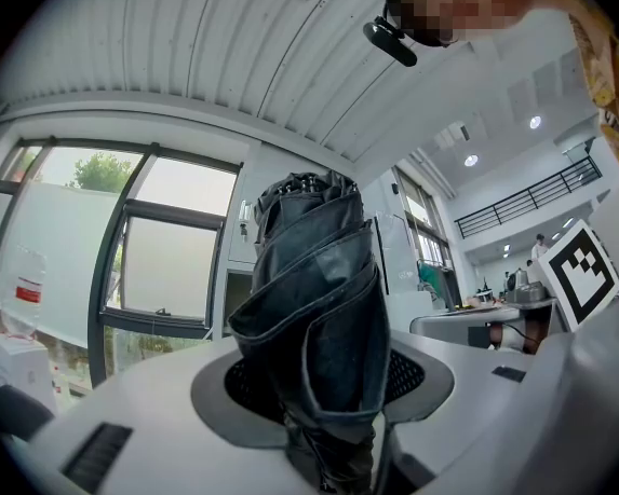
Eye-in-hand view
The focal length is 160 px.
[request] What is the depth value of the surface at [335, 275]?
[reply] 8.2 cm
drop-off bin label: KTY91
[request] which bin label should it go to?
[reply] KTY91
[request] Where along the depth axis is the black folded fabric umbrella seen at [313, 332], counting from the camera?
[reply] 7.2 cm
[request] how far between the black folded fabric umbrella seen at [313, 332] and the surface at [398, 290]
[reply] 124.9 cm
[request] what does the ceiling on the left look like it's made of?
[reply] It looks like white corrugated metal panels.
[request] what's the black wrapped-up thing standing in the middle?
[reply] a folded umbrella
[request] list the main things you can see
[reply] umbrella, windows, plastic bottle, black-and-white marker, railing, tables, ceiling lights, people
